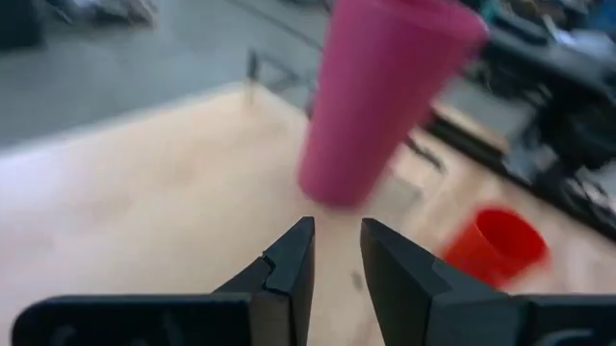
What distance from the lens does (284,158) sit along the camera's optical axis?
0.800 ft

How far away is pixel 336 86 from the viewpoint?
16.1 cm

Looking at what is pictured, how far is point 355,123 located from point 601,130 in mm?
519

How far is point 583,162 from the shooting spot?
50.4 cm

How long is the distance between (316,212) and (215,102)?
14.1cm

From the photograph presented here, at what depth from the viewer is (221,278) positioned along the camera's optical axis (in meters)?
0.16

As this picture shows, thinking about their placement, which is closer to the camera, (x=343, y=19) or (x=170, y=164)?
(x=343, y=19)

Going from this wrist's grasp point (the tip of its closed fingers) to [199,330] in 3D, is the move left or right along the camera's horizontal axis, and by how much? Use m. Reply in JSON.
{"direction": "left", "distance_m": 0.023}

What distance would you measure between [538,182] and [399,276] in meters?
0.62

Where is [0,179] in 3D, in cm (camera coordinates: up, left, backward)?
(-0.2, 16.2, -16.1)

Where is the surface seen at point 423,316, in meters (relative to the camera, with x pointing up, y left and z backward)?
(-0.028, -0.022, -0.061)

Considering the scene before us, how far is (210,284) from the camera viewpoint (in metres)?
0.16

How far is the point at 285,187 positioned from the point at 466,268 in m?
0.25

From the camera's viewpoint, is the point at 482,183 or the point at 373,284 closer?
the point at 373,284

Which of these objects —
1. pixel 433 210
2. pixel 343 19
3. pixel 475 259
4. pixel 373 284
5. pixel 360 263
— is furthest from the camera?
pixel 433 210

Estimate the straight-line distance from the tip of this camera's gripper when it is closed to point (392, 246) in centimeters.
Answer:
3.1

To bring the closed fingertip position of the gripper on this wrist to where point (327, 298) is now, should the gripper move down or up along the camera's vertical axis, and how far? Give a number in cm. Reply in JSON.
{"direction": "down", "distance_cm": 5.0}

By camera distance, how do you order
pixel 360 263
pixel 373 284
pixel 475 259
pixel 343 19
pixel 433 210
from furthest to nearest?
pixel 433 210 > pixel 475 259 > pixel 360 263 > pixel 343 19 > pixel 373 284

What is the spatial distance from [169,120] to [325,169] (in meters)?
0.13

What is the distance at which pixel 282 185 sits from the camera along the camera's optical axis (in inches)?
8.73

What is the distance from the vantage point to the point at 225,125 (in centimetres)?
25.4

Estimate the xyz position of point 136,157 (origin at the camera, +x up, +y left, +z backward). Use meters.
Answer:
(0.012, 0.113, -0.201)

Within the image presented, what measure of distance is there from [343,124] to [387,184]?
10.2 cm

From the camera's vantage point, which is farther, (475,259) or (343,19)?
(475,259)

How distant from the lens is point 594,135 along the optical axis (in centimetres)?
47.8

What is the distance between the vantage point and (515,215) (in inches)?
13.38

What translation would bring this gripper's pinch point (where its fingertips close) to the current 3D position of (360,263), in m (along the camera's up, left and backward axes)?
(-0.037, -0.021, -0.088)
